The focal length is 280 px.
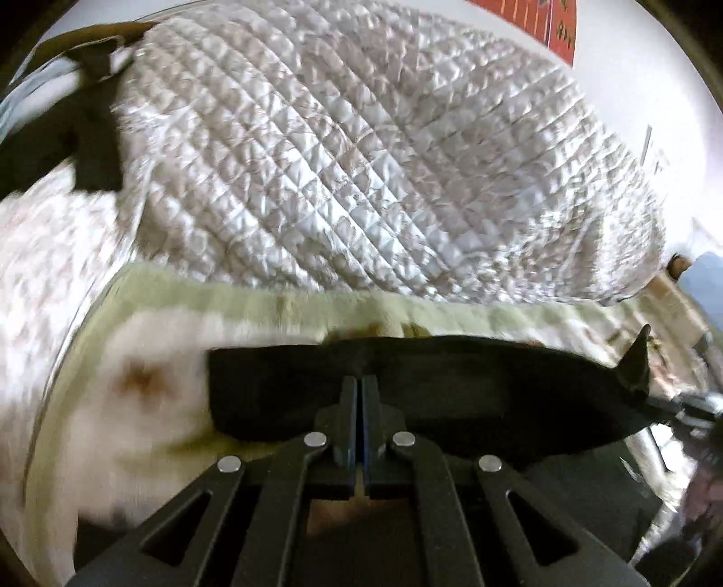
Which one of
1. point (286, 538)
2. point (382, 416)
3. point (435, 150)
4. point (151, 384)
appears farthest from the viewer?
point (435, 150)

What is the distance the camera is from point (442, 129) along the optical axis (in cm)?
31.8

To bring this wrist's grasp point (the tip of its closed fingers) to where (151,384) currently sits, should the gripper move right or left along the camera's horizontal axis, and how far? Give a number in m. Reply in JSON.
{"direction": "left", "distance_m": 0.190}

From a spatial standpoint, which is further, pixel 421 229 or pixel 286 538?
pixel 421 229

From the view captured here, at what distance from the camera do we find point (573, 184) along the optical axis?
13.07 inches

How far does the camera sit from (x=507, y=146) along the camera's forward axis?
1.032 ft

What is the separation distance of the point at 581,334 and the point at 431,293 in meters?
0.306

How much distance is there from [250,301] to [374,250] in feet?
0.607

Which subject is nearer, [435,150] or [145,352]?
[145,352]

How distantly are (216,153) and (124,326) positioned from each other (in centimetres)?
23.8

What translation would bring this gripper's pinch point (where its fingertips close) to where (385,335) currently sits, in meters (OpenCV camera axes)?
(0.033, -0.005, 0.187)

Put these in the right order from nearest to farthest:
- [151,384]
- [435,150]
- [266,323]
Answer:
[151,384] < [266,323] < [435,150]

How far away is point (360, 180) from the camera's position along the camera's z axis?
1.145ft

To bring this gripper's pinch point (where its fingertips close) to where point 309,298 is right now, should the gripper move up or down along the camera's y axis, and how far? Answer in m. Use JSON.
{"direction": "up", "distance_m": 0.049}

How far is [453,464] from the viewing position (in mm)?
68

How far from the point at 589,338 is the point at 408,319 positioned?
1.228 ft

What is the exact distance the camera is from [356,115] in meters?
0.306

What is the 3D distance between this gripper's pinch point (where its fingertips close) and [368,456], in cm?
5.8

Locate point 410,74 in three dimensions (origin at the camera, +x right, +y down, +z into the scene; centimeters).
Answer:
(7.1, -31.4, 26.7)

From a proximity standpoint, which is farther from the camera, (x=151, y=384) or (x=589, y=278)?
(x=589, y=278)

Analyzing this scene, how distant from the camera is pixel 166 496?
0.133 meters

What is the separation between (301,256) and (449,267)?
228 millimetres

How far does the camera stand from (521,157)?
319 millimetres

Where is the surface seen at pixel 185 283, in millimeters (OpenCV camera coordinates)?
(-225, -34, 313)

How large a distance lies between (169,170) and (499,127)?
18.02 inches

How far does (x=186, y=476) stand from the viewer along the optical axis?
6.05 inches

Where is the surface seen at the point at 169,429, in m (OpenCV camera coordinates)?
(-0.156, 0.100, 0.177)
